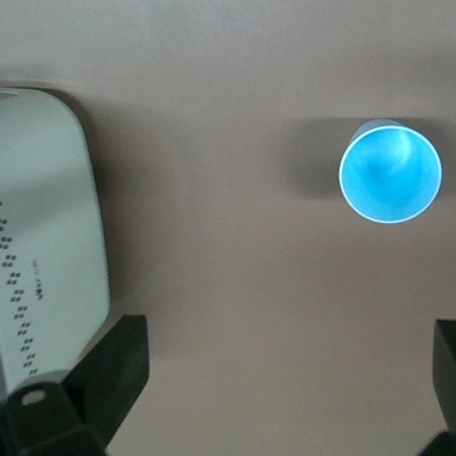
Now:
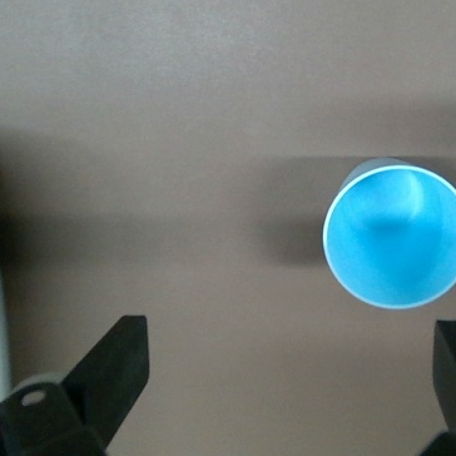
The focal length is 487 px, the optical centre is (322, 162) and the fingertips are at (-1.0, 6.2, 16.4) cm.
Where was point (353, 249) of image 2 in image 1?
[360, 185]
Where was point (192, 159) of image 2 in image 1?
[239, 121]
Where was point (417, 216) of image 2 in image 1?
[406, 161]
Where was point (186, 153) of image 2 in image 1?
[234, 117]
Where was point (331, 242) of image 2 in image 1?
[344, 180]
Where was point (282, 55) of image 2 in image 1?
[306, 43]
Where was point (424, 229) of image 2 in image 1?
[410, 170]
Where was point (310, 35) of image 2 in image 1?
[326, 28]
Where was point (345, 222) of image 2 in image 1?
[354, 166]
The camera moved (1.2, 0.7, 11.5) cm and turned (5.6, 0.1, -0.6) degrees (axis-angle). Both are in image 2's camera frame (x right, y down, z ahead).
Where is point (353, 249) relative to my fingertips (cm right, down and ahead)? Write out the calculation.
Match in image 1: (360, 185)
Lens distortion: small
Corrected for the turn = (360, 185) rotated by (-5.6, -0.1, 0.6) degrees = (359, 233)
Parallax in y = 233 - 249 = -16 px
Pixels from centre = 233 - 162 = 71 px
Depth = (focal length * move down - pixels from centre * move ahead) / parallax = (487 * 0.7 - 71 * 11.5) / (-16) = (340.9 - 816.5) / (-16) = -475.6 / (-16) = 29.7 cm
Right of the camera = (x - centre x) * depth / focal length = (353 - 322) * 29.7 / 487 = 1.9 cm
Down from the camera = (y - centre y) * depth / focal length = (249 - 162) * 29.7 / 487 = 5.3 cm
From the fingertips = (right, down, depth) - fingertips = (1.9, 5.3, 29.7) - (-1.0, 6.2, 16.4) = (2.9, -0.9, 13.3) cm
Would the fingertips close on that exact spot? no
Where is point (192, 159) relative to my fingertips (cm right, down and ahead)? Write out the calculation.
Match in image 1: (239, 121)
Lens distortion: small
Corrected for the turn = (239, 121) rotated by (-5.6, -0.1, 0.6) degrees = (239, 168)
Parallax in x = 239 - 192 = 47 px
Pixels from centre = 239 - 322 = -83 px
Depth = (focal length * move right - pixels from centre * move ahead) / parallax = (487 * 1.2 - (-83) * 11.5) / 47 = (584.4 - (-954.5)) / 47 = 1538.9 / 47 = 32.7 cm
Right of the camera = (x - centre x) * depth / focal length = (192 - 322) * 32.7 / 487 = -8.7 cm
Down from the camera = (y - centre y) * depth / focal length = (159 - 162) * 32.7 / 487 = -0.2 cm
From the fingertips = (right, down, depth) - fingertips = (-8.7, -0.2, 32.7) - (-1.0, 6.2, 16.4) = (-7.7, -6.4, 16.3) cm
Would the fingertips close on that exact spot? no
